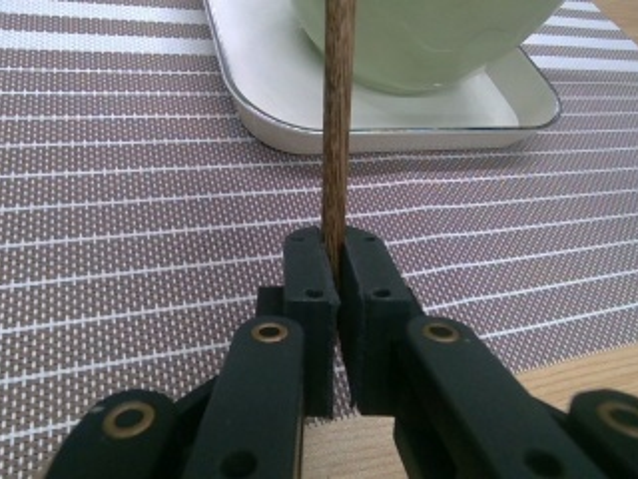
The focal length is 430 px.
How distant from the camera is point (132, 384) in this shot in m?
0.105

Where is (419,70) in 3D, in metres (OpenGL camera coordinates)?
(0.039, 0.066, -0.173)

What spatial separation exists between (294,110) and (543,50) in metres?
0.183

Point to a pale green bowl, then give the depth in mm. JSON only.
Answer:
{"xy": [421, 40], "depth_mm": 156}

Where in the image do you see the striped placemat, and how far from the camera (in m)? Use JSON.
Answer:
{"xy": [64, 180], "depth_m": 0.129}

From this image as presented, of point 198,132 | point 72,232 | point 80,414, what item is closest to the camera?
point 80,414

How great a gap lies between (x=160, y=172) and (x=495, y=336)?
12.3 centimetres

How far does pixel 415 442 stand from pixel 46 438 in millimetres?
82

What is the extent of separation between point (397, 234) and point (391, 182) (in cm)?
2.4

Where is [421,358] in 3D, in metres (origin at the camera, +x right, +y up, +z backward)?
(0.015, -0.018, -0.067)

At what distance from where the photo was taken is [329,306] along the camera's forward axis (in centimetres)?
7.6

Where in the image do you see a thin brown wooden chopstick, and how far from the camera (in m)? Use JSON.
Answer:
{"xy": [337, 120], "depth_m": 0.092}

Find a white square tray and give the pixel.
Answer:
[421,120]

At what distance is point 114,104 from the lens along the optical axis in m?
0.151

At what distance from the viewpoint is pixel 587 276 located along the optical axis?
0.172 metres

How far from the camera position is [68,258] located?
11.7 cm

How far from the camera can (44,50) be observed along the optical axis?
0.156 metres

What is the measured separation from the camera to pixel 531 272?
0.165 meters

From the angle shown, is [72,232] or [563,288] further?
[563,288]

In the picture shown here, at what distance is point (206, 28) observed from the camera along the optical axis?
19.0 cm

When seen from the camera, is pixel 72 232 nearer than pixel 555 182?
Yes
